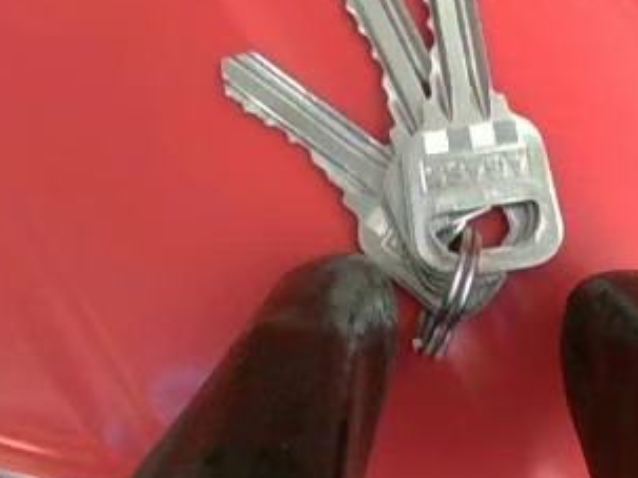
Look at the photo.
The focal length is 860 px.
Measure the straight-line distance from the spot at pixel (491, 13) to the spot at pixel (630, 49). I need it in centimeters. 2.0
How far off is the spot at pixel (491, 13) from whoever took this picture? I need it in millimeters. 113
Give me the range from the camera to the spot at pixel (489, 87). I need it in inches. 4.4
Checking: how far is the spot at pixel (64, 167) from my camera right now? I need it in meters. 0.114
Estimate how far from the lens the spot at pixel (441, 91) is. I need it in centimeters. 11.0
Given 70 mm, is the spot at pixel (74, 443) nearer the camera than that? No
